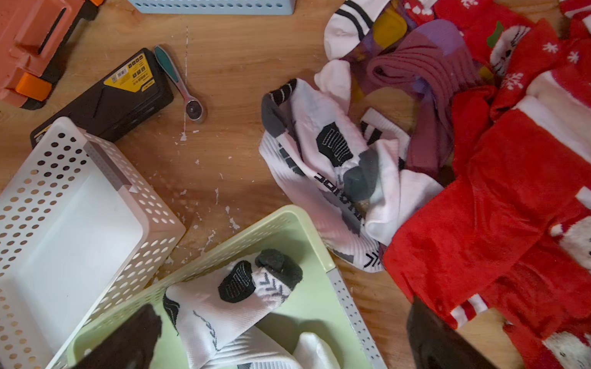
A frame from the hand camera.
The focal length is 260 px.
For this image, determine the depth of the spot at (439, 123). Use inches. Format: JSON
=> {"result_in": 11.3}
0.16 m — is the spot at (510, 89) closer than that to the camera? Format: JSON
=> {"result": false}
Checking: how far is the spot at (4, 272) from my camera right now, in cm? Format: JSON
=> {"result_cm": 38.6}
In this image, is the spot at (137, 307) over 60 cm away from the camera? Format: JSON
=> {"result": false}
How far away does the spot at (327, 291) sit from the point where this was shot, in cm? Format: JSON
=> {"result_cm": 30.2}
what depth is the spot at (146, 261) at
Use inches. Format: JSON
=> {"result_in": 12.2}
